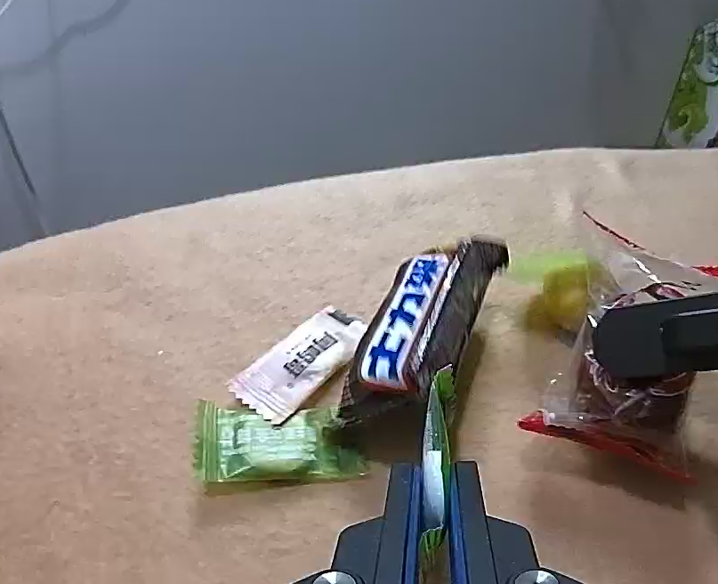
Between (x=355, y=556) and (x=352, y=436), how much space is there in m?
0.064

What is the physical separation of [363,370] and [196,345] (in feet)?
0.225

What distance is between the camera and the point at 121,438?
0.149 meters

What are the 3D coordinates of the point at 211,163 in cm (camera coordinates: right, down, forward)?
(-18.2, -15.7, 64.1)

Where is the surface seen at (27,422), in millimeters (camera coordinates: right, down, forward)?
(-109, 39, 150)

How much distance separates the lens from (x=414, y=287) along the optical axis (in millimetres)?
151

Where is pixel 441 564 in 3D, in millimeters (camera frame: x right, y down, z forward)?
(19, 68, 125)

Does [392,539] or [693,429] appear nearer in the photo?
[392,539]

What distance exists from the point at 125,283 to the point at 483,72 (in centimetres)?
60.2

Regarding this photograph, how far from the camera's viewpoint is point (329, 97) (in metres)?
0.631

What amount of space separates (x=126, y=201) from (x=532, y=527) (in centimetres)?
62.9

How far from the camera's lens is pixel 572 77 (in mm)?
707

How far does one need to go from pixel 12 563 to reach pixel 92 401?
5.8cm

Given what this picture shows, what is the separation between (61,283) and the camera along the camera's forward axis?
0.641 ft

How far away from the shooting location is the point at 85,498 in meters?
0.134

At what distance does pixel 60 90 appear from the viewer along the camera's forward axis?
0.517m

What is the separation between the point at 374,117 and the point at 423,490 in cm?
61.7

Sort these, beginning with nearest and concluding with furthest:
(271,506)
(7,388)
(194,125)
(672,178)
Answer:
(271,506) → (7,388) → (672,178) → (194,125)

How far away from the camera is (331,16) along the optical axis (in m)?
0.564

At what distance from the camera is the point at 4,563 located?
0.116 metres

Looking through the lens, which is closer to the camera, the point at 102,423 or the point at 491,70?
the point at 102,423

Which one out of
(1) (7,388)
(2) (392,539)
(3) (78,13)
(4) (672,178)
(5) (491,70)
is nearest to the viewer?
(2) (392,539)

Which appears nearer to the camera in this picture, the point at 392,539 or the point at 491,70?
the point at 392,539
